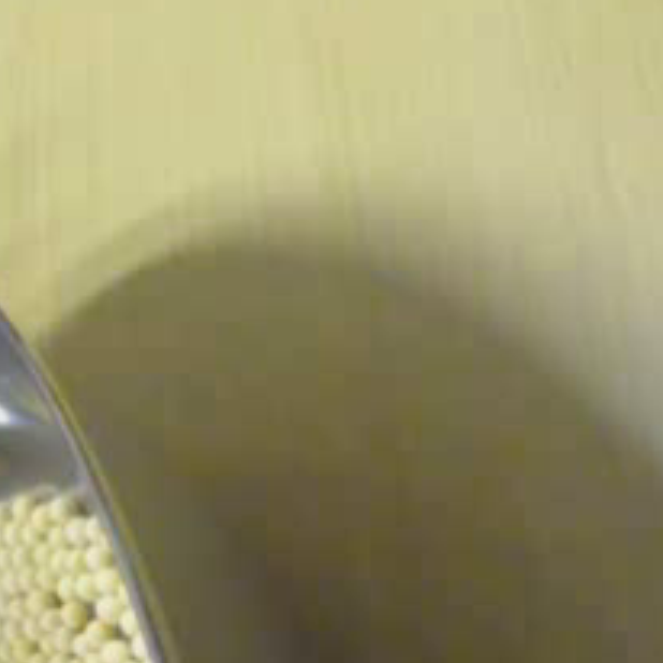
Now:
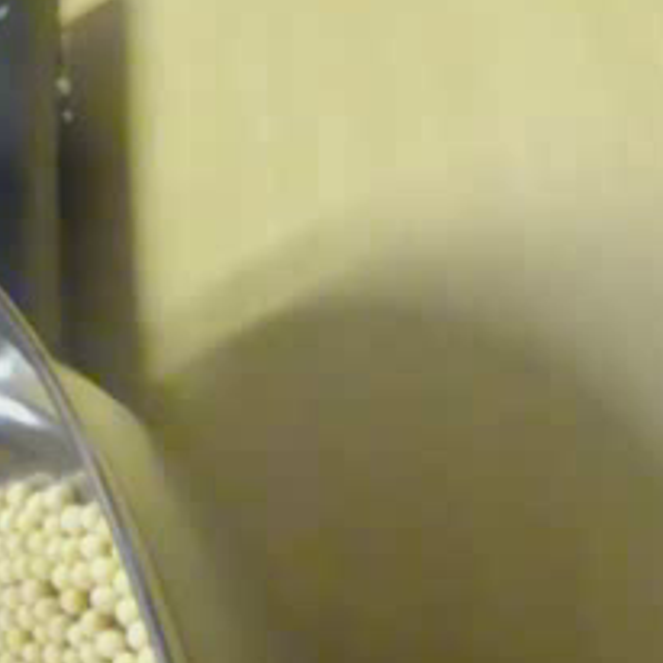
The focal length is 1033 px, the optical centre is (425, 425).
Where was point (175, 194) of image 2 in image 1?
out of view
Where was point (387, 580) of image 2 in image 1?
out of view
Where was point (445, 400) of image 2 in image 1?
out of view
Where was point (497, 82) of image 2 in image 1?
out of view
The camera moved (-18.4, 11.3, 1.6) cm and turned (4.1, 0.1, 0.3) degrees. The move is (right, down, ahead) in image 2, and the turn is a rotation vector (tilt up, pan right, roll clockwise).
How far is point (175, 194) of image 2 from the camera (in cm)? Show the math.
In image 1: out of view, so can't triangulate
Estimated depth ≈ 37.7 cm
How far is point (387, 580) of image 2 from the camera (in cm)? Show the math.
In image 1: out of view, so can't triangulate
Estimated depth ≈ 30.4 cm
